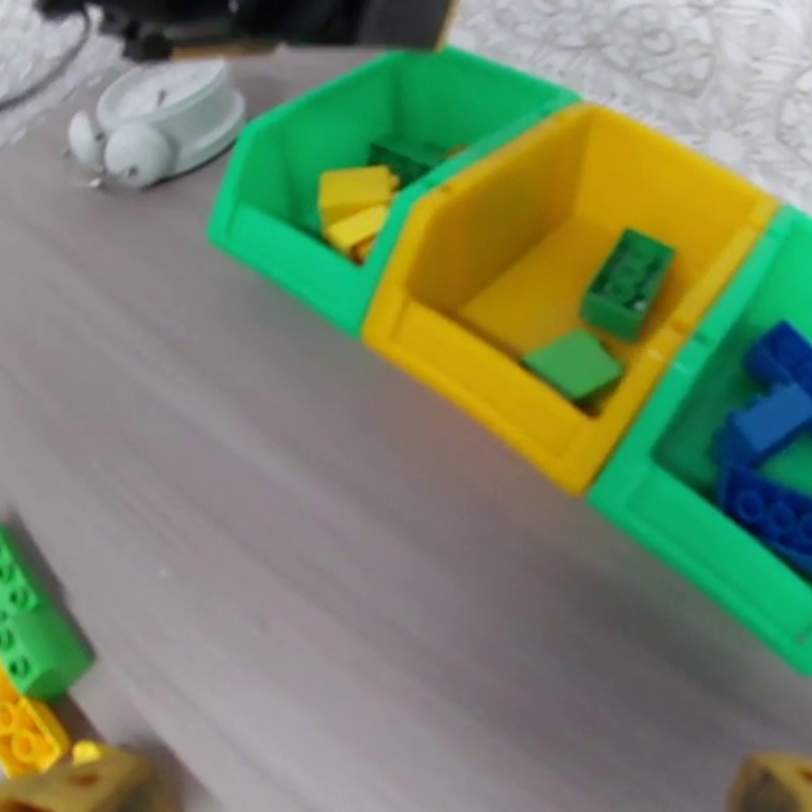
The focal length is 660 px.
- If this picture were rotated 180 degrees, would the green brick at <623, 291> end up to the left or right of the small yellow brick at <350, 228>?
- Left.
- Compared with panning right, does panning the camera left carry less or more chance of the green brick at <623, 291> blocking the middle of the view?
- Less.
